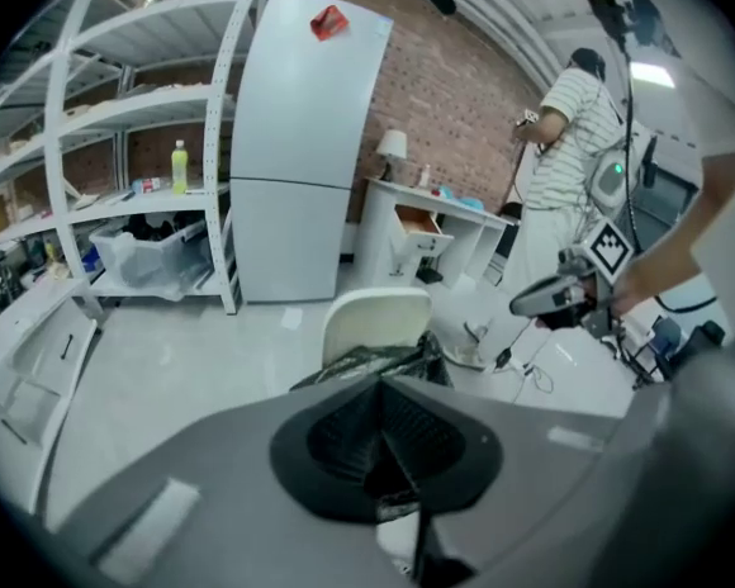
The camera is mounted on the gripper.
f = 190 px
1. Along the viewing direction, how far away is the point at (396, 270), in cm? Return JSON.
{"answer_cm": 132.6}
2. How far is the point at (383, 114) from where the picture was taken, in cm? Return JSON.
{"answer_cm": 109.0}
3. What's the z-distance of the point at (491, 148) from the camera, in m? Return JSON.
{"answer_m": 1.503}
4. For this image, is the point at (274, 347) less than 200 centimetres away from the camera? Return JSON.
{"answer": true}
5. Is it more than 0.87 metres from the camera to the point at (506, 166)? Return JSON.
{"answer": true}
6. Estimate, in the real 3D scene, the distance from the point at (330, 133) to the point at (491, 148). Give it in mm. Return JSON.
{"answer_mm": 1934}
